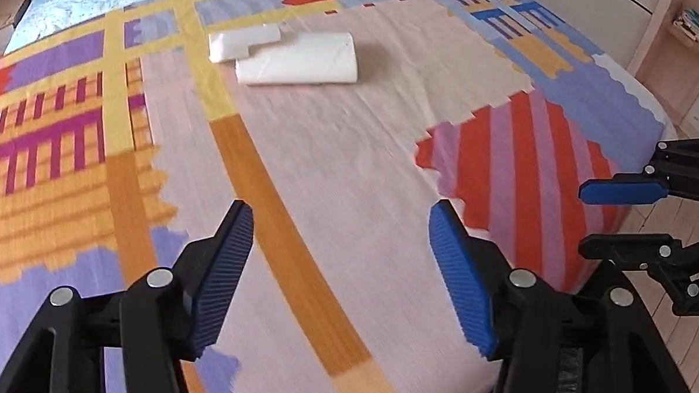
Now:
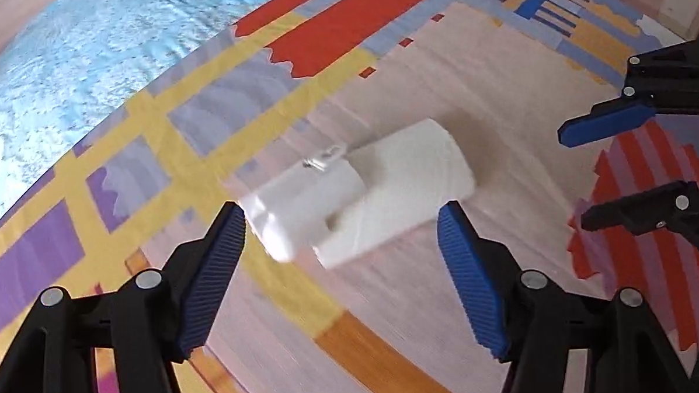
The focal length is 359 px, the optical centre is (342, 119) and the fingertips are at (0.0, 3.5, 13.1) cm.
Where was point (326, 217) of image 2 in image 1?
[250, 45]
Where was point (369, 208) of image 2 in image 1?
[277, 54]
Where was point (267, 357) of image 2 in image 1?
[176, 123]
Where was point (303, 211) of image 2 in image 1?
[239, 40]
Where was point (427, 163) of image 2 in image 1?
[326, 46]
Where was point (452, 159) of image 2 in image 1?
[343, 49]
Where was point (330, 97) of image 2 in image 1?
[298, 17]
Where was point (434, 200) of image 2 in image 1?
[321, 67]
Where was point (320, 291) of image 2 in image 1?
[229, 99]
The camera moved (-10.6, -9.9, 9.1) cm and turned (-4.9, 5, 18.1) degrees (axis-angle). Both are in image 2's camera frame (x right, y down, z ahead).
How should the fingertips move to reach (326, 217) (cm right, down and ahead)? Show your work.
Match in image 1: (250, 45)
Lens distortion: small
Corrected for the turn = (250, 45) rotated by (4.9, -5, -18.1) degrees = (190, 49)
Parallax in y = 49 - 217 = -168 px
Pixels from centre = 49 - 119 = -70 px
Depth = (focal length * move down - pixels from centre * move ahead) / parallax = (359 * (-9.9) - (-70) * 9.1) / (-168) = (-3554.1 - (-637)) / (-168) = -2917.1 / (-168) = 17.4 cm
Right of the camera = (x - centre x) * depth / focal length = (326 - 342) * 17.4 / 359 = -0.8 cm
Down from the camera = (y - centre y) * depth / focal length = (217 - 119) * 17.4 / 359 = 4.7 cm
From the fingertips = (right, down, depth) - fingertips = (-0.8, 4.7, 17.4) - (0.0, 3.5, 13.1) = (-0.8, 1.2, 4.3) cm
Would closing now pinch that exact spot? no
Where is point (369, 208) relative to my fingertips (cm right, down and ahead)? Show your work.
Match in image 1: (277, 54)
Lens distortion: small
Corrected for the turn = (277, 54) rotated by (4.9, -5, -18.1) degrees = (220, 50)
Parallax in y = 50 - 208 = -158 px
Pixels from centre = 50 - 119 = -69 px
Depth = (focal length * move down - pixels from centre * move ahead) / parallax = (359 * (-9.9) - (-69) * 9.1) / (-158) = (-3554.1 - (-627.9)) / (-158) = -2926.2 / (-158) = 18.5 cm
Right of the camera = (x - centre x) * depth / focal length = (369 - 342) * 18.5 / 359 = 1.4 cm
Down from the camera = (y - centre y) * depth / focal length = (208 - 119) * 18.5 / 359 = 4.6 cm
From the fingertips = (right, down, depth) - fingertips = (1.4, 4.6, 18.5) - (0.0, 3.5, 13.1) = (1.4, 1.1, 5.4) cm
Would closing now pinch that exact spot? no
